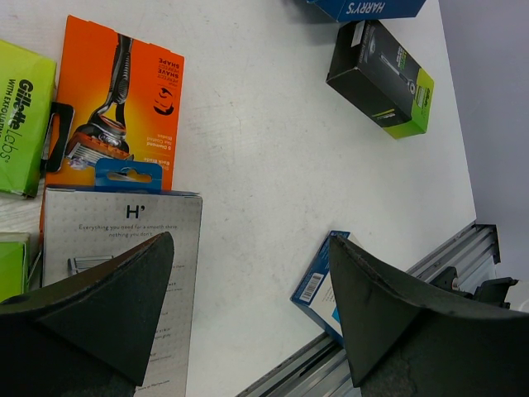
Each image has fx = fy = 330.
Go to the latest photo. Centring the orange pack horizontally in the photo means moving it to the right.
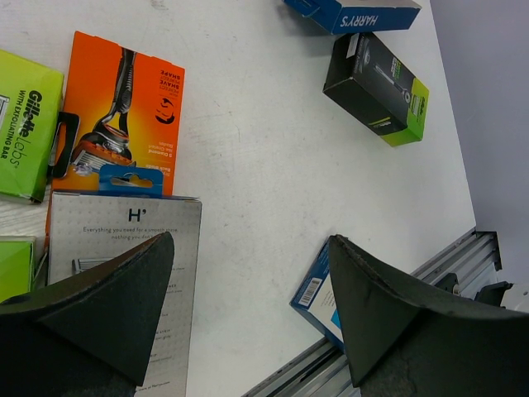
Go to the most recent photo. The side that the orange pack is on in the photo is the left.
